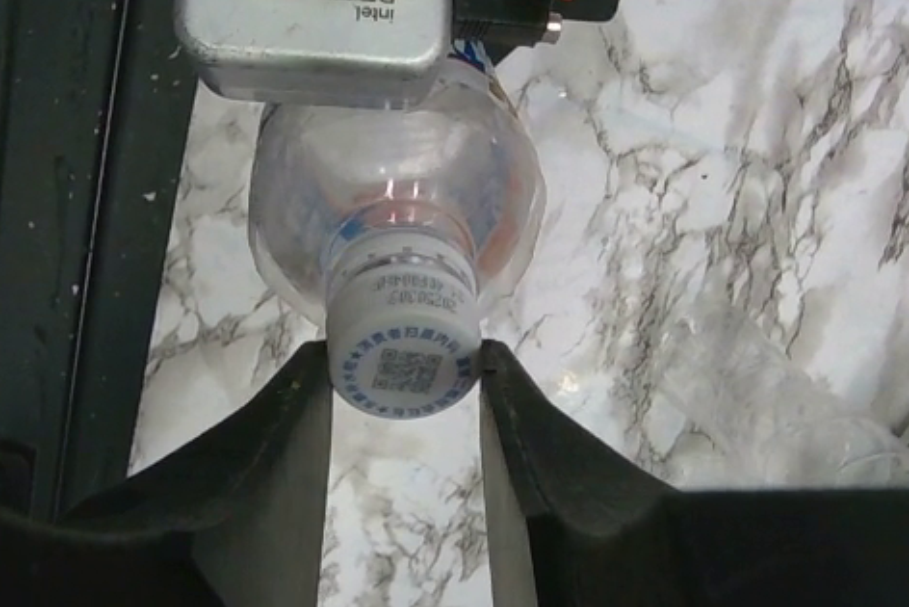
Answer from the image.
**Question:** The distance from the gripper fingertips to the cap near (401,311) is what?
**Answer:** approx 2.1 centimetres

